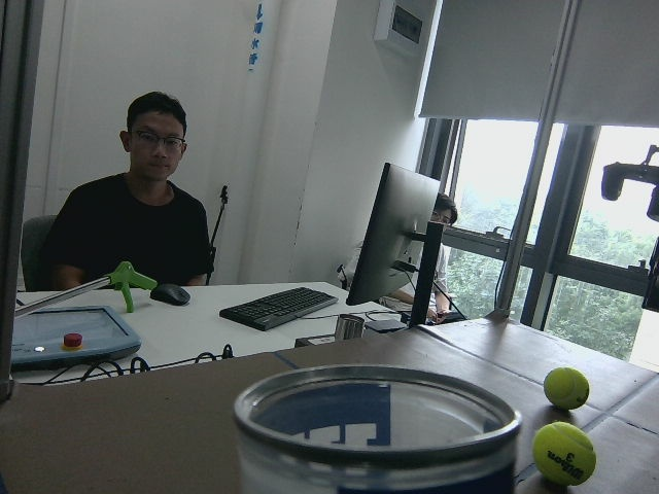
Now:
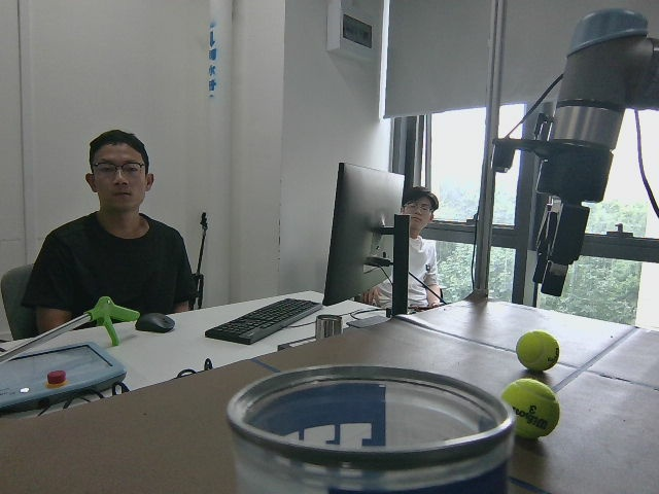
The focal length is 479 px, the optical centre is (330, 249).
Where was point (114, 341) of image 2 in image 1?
[129, 307]
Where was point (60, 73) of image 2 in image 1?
[103, 25]
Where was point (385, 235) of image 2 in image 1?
[415, 240]
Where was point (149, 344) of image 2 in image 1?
[164, 316]
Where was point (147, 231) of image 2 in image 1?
[172, 199]
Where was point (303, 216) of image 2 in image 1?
[325, 205]
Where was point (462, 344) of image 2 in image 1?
[485, 366]
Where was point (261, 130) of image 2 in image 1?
[295, 111]
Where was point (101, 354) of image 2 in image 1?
[117, 320]
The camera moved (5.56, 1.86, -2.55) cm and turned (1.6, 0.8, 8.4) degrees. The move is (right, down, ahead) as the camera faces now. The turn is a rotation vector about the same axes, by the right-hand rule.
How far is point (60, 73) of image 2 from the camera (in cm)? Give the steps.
Same point in image 1: (103, 25)
Lens distortion: small
With the camera's turn undone = (103, 25) rotated by (-1.6, -0.8, -8.4) degrees = (68, 75)
Shift in x = 68 - 60 = 8 px, too small to triangulate
Depth ~ 233.0 cm
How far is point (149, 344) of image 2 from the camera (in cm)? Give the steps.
Same point in image 1: (164, 316)
Lens distortion: small
With the camera's turn undone = (164, 316) rotated by (-1.6, -0.8, -8.4) degrees = (168, 354)
Shift in x = 168 - 149 = 19 px
Pixels from centre = 168 - 330 = -162 px
Depth = (focal length * move right - pixels from centre * move ahead) / shift = (479 * 5.56 - (-162) * (-2.55)) / 19 = (2663.24 - 413.1) / 19 = 2250.14 / 19 = 118.4 cm
